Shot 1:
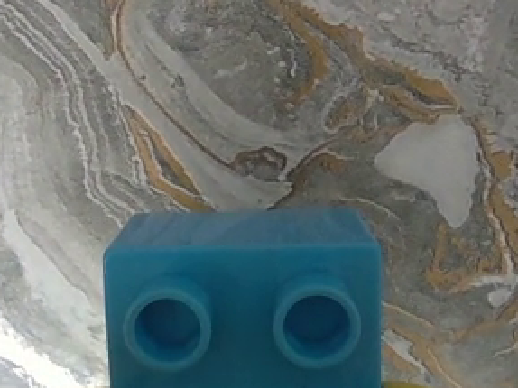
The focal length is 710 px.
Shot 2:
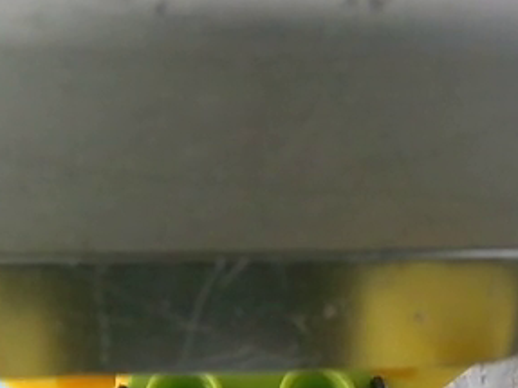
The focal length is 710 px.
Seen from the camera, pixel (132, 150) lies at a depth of 0.032 m.
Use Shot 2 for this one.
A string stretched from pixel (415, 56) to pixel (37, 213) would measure 0.019 m.
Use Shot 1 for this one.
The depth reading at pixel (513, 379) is 0.144 m.
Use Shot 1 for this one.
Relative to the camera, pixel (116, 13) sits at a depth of 0.132 m.
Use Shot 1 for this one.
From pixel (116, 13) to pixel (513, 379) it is 0.107 m.
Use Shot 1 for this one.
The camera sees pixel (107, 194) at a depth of 0.137 m.
